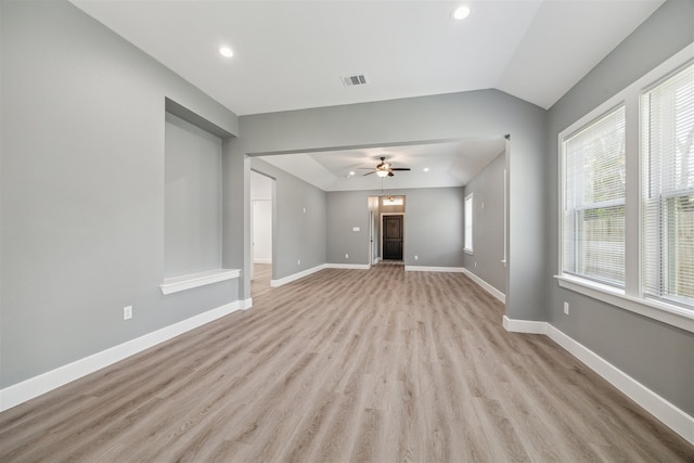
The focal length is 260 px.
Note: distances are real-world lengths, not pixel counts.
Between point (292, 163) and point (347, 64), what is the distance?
3.50 metres

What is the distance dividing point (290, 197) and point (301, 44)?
13.8 ft

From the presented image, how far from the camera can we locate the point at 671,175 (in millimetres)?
1647

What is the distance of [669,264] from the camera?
1685mm

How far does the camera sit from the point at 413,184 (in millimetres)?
8078

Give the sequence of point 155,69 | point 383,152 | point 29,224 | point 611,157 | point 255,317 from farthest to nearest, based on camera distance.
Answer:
point 383,152
point 255,317
point 155,69
point 611,157
point 29,224

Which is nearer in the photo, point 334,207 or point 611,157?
point 611,157

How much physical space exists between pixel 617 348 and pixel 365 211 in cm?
689

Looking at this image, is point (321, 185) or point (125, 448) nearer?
point (125, 448)

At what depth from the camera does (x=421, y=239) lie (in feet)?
27.1

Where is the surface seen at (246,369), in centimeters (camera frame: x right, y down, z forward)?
(-87, 120, 227)

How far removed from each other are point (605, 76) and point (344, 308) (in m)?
3.86

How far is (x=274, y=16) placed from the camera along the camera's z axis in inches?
86.5

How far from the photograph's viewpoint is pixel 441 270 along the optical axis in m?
8.12

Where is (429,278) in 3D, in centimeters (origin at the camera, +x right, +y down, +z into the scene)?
(224, 126, 704)

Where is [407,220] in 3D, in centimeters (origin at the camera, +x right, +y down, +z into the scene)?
(191, -34, 830)

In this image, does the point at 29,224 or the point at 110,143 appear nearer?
the point at 29,224

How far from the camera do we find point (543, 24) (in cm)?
214

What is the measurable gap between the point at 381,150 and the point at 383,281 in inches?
124

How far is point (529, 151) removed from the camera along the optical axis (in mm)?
3129

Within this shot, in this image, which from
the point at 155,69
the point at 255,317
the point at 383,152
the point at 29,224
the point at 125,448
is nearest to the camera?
the point at 125,448

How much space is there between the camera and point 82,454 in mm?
1387

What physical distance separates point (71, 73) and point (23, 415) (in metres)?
2.50
